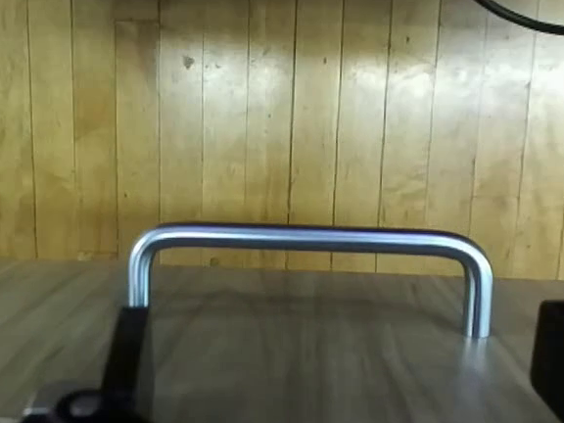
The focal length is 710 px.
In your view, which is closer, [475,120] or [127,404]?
[127,404]

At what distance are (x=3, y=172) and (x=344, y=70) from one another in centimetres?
46.9

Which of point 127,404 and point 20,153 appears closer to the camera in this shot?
point 127,404

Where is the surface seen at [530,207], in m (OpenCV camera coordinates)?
(0.310, -0.004, 0.942)

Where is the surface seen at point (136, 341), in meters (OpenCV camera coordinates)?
(-0.028, 0.025, 0.136)

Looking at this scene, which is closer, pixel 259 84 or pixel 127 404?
pixel 127 404

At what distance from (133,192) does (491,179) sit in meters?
0.459

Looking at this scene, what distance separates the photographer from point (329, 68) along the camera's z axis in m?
0.918

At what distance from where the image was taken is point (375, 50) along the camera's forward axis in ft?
3.002

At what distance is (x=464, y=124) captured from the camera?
0.927 meters

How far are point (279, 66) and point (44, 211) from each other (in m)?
0.368

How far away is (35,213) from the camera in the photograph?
37.26 inches

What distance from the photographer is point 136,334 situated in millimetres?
140

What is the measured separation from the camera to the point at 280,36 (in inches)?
35.95

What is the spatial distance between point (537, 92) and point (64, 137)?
1.969ft

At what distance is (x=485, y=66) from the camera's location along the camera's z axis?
917 mm

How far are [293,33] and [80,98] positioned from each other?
0.286m

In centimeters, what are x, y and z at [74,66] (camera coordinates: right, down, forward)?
(-27.0, -18.9, 91.8)

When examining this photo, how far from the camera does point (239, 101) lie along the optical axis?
0.924 m

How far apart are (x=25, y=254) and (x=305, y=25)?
479 millimetres

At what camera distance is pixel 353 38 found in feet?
2.997
